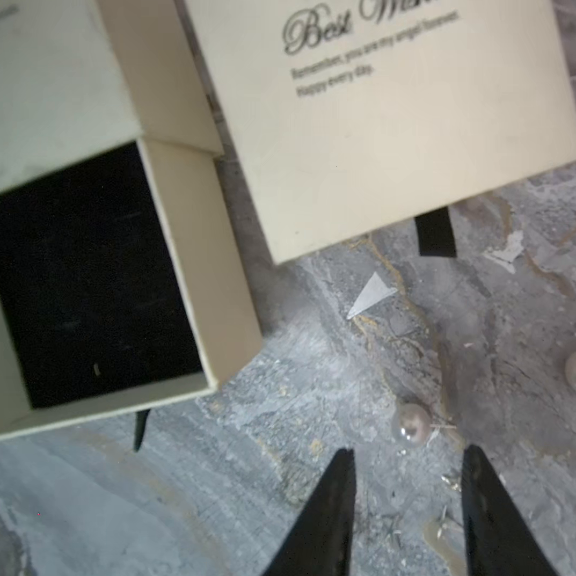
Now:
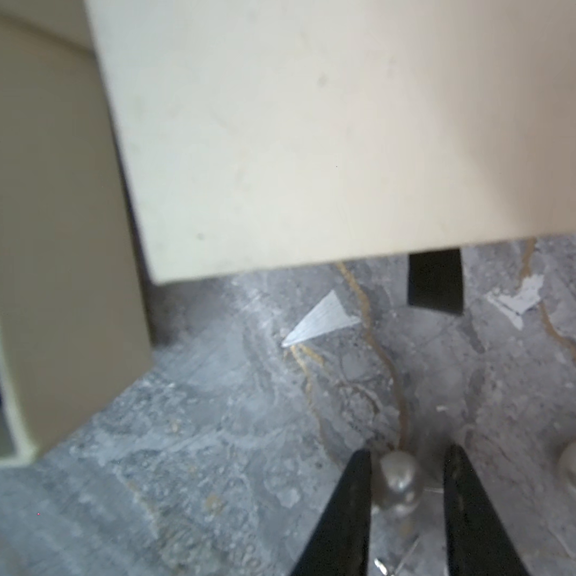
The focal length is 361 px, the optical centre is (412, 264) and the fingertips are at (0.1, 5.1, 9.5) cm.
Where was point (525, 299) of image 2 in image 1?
[512, 250]
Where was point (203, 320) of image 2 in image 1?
[292, 310]
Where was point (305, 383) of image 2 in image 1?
[367, 343]
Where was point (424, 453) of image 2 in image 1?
[462, 382]
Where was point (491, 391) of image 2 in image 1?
[502, 325]
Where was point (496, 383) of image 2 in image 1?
[504, 318]
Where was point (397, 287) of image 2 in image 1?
[418, 260]
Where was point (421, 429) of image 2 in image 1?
[456, 363]
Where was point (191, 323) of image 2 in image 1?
[285, 314]
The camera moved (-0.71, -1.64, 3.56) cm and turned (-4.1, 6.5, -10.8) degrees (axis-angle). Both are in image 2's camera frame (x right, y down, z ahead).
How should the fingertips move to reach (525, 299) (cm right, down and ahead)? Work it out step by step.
Same point in image 1: (512, 250)
Lens distortion: small
Corrected for the turn = (512, 250) rotated by (4.1, -6.5, 10.8) degrees = (473, 240)
Parallax in y = 240 - 299 = -59 px
Pixels from centre = 240 - 264 = -24 px
Depth = (focal length * move down - pixels from centre * move ahead) / parallax = (361 * (-1.64) - (-24) * 3.56) / (-59) = (-592.04 - (-85.44)) / (-59) = -506.6 / (-59) = 8.6 cm
Right of the camera = (x - centre x) * depth / focal length = (525 - 412) * 8.6 / 361 = 2.7 cm
Down from the camera = (y - centre y) * depth / focal length = (299 - 264) * 8.6 / 361 = 0.8 cm
From the fingertips = (right, down, depth) - fingertips = (2.7, 0.8, 8.6) - (0.1, 5.1, 9.5) = (2.6, -4.3, -0.9) cm
Between the fingers? no
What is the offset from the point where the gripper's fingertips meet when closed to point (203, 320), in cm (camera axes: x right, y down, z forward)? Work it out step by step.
Same point in image 1: (292, 310)
Lens distortion: small
Corrected for the turn = (292, 310) rotated by (4.1, -6.5, 10.8) degrees = (241, 257)
Parallax in y = 257 - 320 = -63 px
Pixels from centre = 257 - 264 = -7 px
Depth = (focal length * move down - pixels from centre * move ahead) / parallax = (361 * (-1.64) - (-7) * 3.56) / (-63) = (-592.04 - (-24.92)) / (-63) = -567.12 / (-63) = 9.0 cm
Right of the camera = (x - centre x) * depth / focal length = (203 - 412) * 9.0 / 361 = -5.2 cm
Down from the camera = (y - centre y) * depth / focal length = (320 - 264) * 9.0 / 361 = 1.4 cm
From the fingertips = (right, down, depth) - fingertips = (-5.2, 1.4, 9.0) - (0.1, 5.1, 9.5) = (-5.3, -3.7, -0.5) cm
Between the fingers? no
